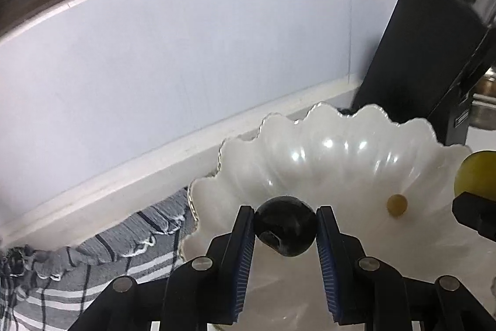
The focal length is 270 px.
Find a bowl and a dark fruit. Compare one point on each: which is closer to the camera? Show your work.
Bowl: pixel (347, 164), depth ~ 30.9 cm
Dark fruit: pixel (284, 223), depth ~ 11.2 cm
Comparison: 11.2 < 30.9
Answer: dark fruit
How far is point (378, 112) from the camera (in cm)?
30.7
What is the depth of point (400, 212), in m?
0.252
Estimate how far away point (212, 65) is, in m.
0.280
